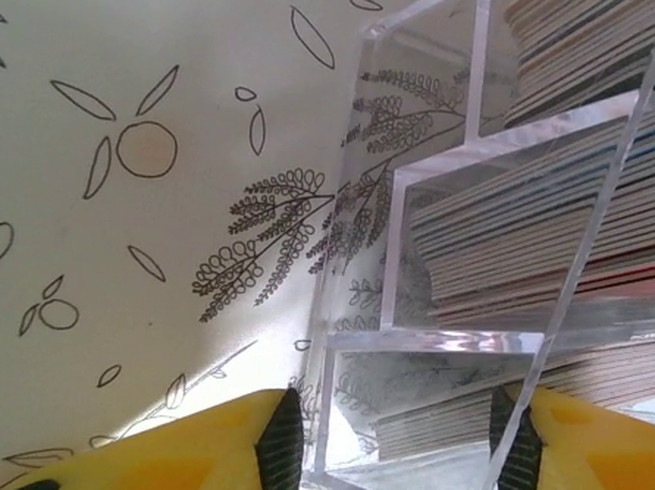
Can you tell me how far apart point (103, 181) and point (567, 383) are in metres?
0.080

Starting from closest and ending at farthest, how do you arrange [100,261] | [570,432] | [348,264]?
[570,432]
[100,261]
[348,264]

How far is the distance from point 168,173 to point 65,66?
21 millimetres

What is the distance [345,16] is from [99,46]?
4.3 cm

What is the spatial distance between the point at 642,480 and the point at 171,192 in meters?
0.079

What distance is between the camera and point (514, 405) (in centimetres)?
8.1

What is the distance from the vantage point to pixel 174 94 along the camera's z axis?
0.303 ft

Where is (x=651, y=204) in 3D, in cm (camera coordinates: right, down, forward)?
(4.0, -0.5, 6.7)

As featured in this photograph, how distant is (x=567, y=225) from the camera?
0.233 feet

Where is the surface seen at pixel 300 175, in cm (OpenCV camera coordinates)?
(-0.5, -1.3, 10.8)

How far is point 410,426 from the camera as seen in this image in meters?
0.105

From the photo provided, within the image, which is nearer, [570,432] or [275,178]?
[570,432]

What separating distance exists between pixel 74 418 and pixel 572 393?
0.264 feet

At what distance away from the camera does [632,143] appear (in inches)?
2.56

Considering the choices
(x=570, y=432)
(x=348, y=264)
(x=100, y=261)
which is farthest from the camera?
(x=348, y=264)

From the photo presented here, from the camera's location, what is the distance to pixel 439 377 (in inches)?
3.69

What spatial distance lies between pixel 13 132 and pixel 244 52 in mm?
37

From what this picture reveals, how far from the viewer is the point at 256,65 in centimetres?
9.8

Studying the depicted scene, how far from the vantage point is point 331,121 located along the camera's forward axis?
108 millimetres

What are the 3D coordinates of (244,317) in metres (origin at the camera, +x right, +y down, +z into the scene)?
(-0.015, 0.013, 0.109)

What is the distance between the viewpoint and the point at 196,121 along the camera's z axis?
95 millimetres

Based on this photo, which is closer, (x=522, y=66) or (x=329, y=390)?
(x=522, y=66)

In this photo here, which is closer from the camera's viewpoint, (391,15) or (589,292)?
(589,292)
